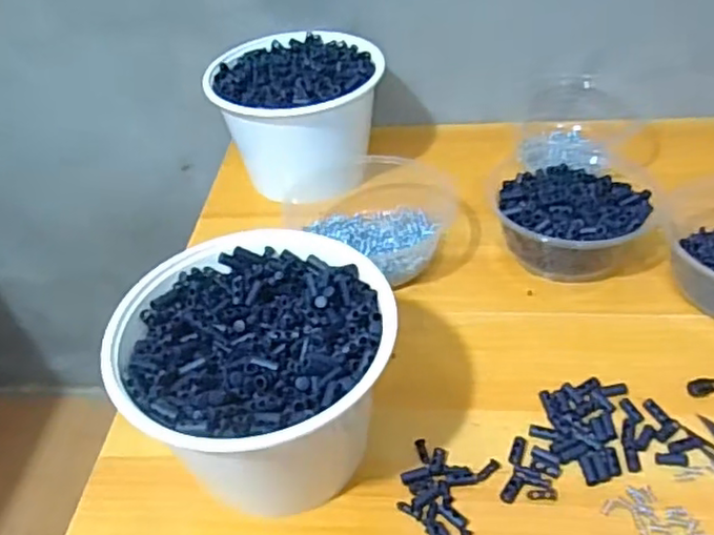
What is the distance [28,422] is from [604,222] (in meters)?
1.067

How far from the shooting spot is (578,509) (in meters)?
0.416

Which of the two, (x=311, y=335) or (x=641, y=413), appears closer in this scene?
(x=311, y=335)

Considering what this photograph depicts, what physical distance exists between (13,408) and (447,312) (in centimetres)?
96.6

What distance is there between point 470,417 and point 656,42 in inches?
18.81

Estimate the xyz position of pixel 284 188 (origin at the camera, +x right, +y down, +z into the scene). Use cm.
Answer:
(-7.3, -7.9, 68.0)

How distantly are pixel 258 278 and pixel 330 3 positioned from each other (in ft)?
1.212

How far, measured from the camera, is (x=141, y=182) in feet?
2.840

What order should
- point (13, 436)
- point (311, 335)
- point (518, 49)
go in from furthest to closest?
point (13, 436)
point (518, 49)
point (311, 335)

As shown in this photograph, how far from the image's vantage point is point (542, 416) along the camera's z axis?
462 millimetres

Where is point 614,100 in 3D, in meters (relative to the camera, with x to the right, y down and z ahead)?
(0.278, -0.181, 0.746)

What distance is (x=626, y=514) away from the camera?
1.344ft

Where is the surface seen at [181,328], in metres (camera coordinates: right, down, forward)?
(-0.112, 0.039, 0.430)

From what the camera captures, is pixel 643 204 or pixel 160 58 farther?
pixel 160 58

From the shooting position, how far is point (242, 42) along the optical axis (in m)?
0.713

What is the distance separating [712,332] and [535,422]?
0.162 metres

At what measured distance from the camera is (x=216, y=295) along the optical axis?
1.467ft

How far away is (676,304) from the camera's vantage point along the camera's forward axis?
54.1cm

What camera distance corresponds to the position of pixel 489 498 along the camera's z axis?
1.386 feet

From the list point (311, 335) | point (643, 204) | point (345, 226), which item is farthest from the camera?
point (345, 226)

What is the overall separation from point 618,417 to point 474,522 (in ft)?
0.412

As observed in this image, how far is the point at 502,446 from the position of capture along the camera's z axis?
44.7 centimetres

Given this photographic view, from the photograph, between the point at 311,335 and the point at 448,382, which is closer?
the point at 311,335
